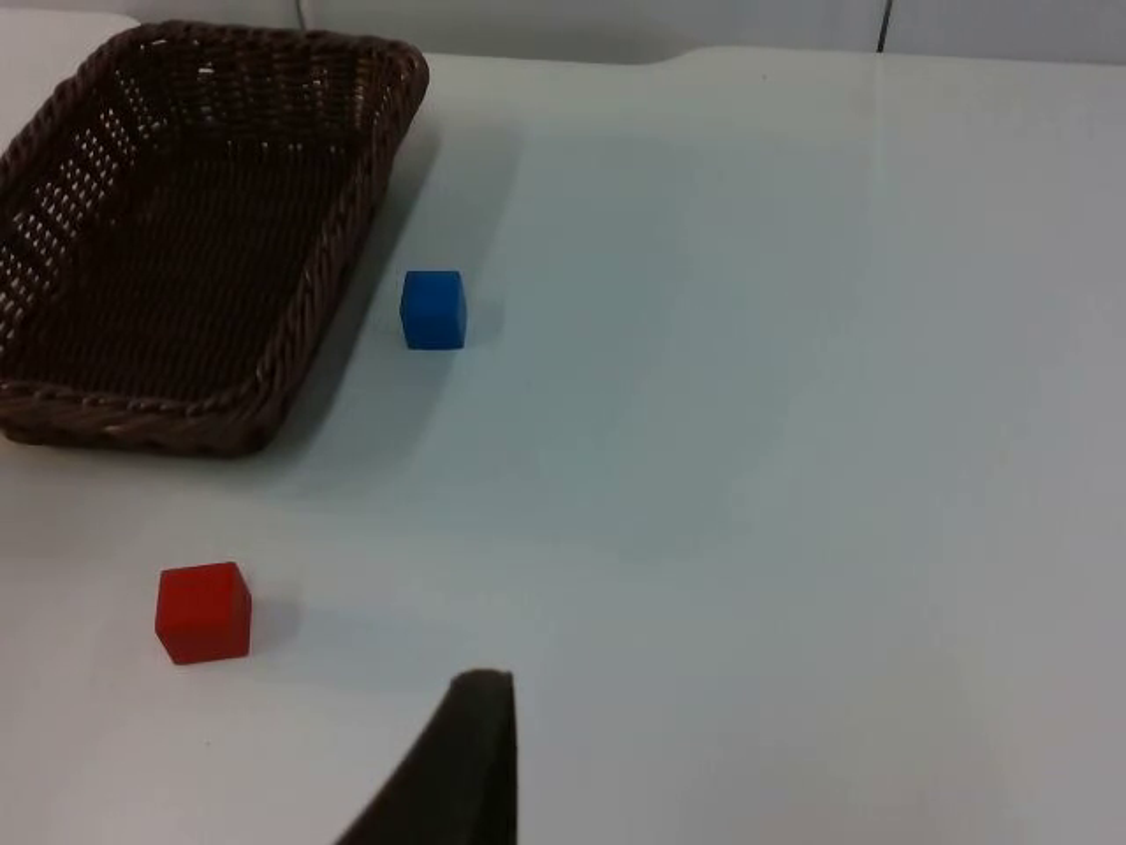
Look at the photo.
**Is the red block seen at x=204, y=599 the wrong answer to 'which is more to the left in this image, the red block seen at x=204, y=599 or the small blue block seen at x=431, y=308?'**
no

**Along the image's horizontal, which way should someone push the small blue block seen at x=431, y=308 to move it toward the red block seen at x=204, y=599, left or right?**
left

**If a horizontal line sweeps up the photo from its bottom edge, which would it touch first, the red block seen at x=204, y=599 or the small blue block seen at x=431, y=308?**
the red block

